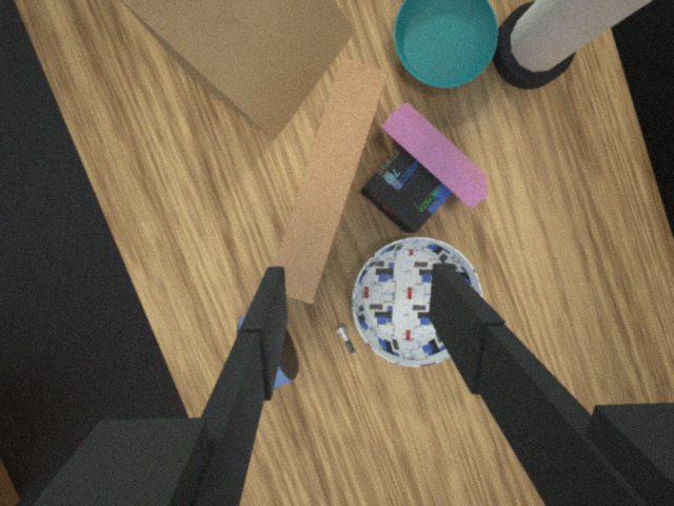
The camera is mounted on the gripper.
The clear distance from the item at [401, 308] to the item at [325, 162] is 3.8cm.
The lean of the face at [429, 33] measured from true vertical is 90°.
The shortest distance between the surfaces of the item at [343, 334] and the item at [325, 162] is 5.1cm.
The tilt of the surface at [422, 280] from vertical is 90°.
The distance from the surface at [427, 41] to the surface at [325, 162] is 20.5cm.
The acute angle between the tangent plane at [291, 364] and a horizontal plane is 89°.
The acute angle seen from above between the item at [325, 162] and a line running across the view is 72°.
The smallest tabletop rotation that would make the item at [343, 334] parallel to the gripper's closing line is 64°.
